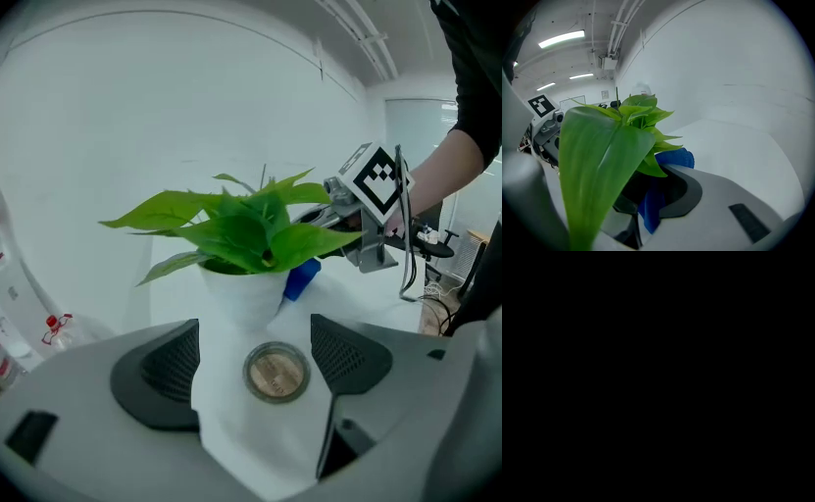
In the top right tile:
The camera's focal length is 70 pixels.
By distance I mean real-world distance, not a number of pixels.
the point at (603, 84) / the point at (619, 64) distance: 236 centimeters
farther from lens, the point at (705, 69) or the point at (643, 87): The point at (643, 87)
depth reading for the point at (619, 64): 268 centimeters
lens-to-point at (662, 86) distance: 101 centimeters
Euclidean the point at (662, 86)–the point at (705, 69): 62 centimeters
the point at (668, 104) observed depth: 101 centimeters
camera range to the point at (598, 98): 407 centimeters
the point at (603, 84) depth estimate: 403 centimeters
